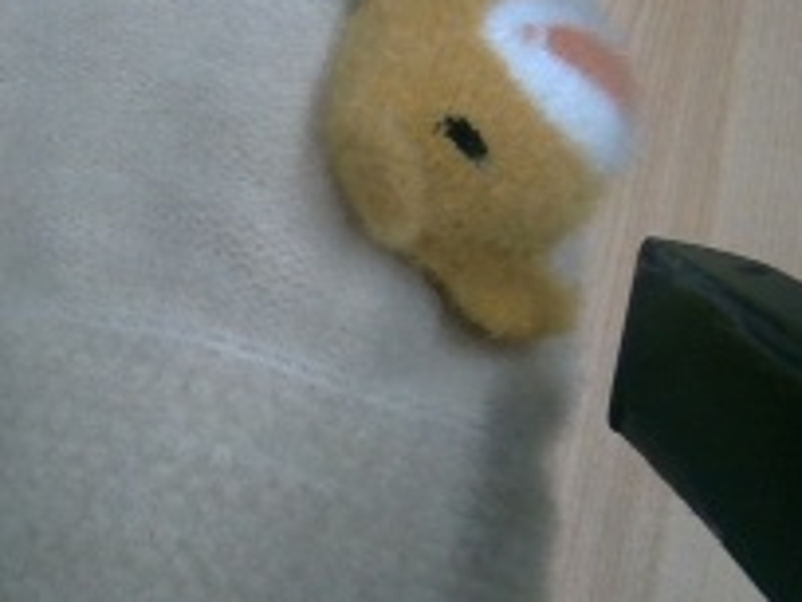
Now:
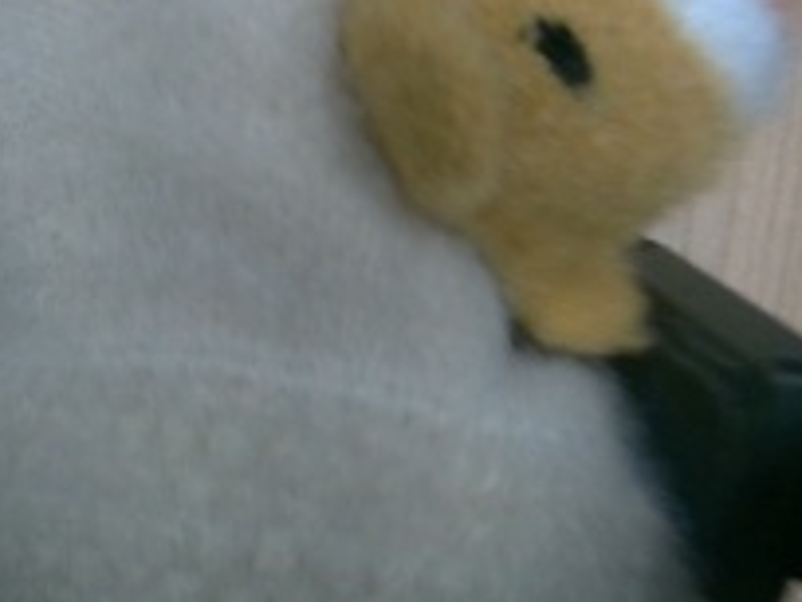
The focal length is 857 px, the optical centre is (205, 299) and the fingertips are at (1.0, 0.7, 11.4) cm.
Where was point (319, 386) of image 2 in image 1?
[261, 361]
